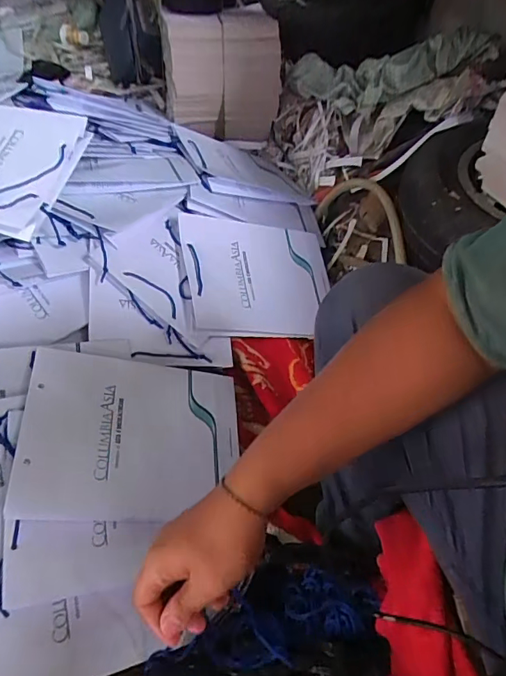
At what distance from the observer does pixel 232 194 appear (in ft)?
3.39

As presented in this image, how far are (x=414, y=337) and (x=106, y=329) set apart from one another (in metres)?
0.63

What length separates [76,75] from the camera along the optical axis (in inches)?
59.13

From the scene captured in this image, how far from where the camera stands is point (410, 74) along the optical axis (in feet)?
3.51

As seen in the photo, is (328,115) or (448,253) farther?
(328,115)

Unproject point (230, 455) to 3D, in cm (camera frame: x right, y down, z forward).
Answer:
(-3.9, 20.2, 81.0)

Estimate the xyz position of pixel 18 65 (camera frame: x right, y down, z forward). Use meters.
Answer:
(-0.759, -0.882, 1.526)

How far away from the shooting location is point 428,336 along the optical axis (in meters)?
0.35

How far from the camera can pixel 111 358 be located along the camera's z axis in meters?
0.80

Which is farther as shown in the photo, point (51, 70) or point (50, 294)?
point (51, 70)

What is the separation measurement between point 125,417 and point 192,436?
0.373ft

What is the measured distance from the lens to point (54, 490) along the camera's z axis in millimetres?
650

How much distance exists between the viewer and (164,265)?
0.89 m

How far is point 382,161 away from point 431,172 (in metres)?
0.18

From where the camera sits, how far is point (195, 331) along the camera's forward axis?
33.60 inches

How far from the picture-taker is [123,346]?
0.83 m

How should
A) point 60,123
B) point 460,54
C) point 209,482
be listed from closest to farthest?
point 209,482, point 60,123, point 460,54

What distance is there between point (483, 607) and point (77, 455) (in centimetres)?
53.8

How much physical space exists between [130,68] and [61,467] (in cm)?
120.7

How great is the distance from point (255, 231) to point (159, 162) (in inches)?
10.06

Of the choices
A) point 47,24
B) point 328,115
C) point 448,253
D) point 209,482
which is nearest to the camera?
point 448,253

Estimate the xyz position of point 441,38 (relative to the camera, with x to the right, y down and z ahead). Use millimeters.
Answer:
(424, -672, 1057)
